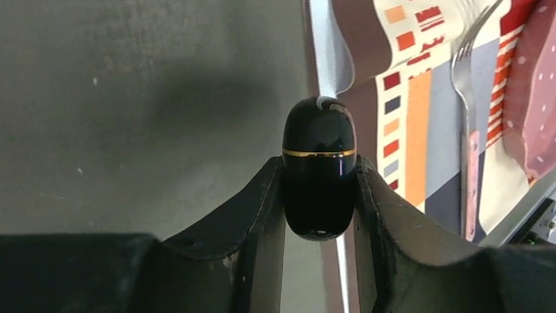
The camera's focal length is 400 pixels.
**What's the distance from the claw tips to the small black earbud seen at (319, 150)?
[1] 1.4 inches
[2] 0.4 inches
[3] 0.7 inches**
[1]

